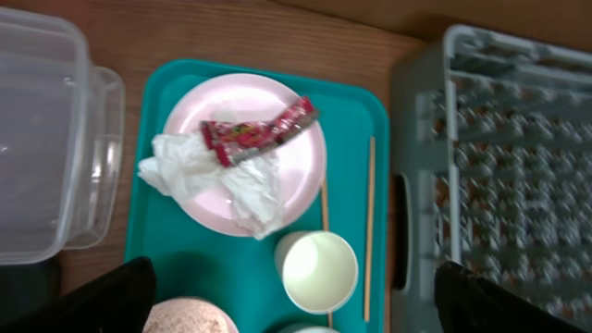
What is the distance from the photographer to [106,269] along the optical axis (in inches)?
12.35

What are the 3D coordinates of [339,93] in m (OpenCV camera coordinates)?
(0.057, -0.098, 0.400)

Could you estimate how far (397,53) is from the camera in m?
0.444

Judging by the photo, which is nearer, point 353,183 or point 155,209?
point 155,209

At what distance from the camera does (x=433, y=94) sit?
35.5cm

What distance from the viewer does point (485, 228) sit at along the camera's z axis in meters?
0.432

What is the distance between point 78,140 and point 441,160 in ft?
1.147

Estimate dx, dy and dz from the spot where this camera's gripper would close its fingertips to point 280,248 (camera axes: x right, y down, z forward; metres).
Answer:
(-0.017, 0.055, 0.235)

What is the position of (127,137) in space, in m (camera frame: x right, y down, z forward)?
(-0.185, -0.033, 0.326)

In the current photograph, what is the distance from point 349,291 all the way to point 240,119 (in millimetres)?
227

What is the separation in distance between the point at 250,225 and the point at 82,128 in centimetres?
18.3

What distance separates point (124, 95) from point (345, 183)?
28.3 centimetres

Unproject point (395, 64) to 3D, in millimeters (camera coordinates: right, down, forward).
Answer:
(143, -150, 436)

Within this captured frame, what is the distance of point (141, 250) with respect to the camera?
32.2 cm

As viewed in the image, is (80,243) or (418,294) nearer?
(80,243)

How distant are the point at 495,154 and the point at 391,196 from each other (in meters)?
0.178

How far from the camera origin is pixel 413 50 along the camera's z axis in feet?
1.485

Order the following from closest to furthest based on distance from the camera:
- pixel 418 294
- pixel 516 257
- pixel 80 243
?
pixel 80 243 → pixel 418 294 → pixel 516 257

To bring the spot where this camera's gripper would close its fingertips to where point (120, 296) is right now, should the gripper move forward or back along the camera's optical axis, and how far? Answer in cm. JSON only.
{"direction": "back", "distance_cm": 1.8}

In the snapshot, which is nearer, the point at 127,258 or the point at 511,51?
the point at 127,258

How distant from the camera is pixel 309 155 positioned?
381mm

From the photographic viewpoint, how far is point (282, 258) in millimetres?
298

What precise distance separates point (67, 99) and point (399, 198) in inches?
16.10

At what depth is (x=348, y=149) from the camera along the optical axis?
403mm

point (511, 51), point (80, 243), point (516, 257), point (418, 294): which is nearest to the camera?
point (80, 243)

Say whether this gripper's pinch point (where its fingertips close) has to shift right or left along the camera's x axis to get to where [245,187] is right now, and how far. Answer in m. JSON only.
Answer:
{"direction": "left", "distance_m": 0.054}

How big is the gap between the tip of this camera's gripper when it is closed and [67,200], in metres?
0.209
